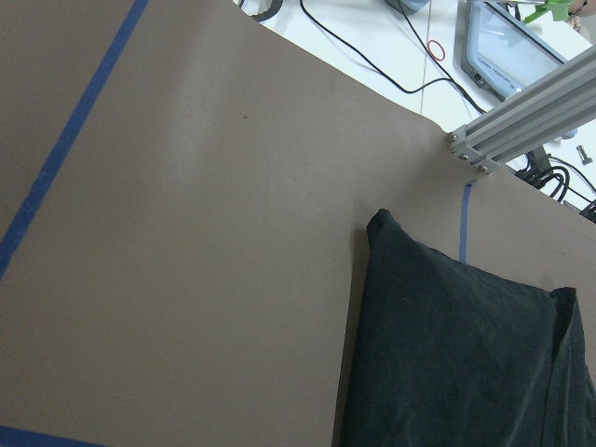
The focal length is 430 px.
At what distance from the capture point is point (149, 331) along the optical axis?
0.305m

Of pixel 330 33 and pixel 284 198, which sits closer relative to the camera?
pixel 284 198

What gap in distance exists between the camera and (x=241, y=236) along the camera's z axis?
0.362m

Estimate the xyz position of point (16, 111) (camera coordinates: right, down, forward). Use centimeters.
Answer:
(-20.2, -8.2, 30.8)

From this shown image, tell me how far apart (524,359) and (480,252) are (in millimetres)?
125

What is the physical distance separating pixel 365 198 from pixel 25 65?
31.1cm

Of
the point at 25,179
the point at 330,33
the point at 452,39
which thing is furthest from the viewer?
the point at 452,39

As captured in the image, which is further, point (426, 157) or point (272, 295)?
point (426, 157)

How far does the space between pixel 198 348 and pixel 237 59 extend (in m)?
0.272

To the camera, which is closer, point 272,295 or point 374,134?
point 272,295

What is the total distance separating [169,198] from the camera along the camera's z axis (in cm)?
34.2

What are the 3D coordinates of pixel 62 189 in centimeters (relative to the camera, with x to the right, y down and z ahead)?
(-16.7, -2.6, 30.7)

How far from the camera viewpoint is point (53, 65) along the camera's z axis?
0.331 metres

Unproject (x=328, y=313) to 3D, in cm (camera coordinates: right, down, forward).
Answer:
(2.6, 7.6, 37.8)

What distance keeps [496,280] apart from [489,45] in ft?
1.785

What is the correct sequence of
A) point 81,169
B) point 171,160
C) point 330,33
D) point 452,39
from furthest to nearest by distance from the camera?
point 452,39 → point 330,33 → point 171,160 → point 81,169

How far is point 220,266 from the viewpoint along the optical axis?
0.344 m

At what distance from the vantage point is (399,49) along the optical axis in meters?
0.724

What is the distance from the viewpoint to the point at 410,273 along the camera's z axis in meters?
0.428

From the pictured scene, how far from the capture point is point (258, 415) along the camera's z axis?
0.322 meters

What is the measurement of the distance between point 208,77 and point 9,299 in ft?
0.792

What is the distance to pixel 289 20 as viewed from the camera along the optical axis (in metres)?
0.621

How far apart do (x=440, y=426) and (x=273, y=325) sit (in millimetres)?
185
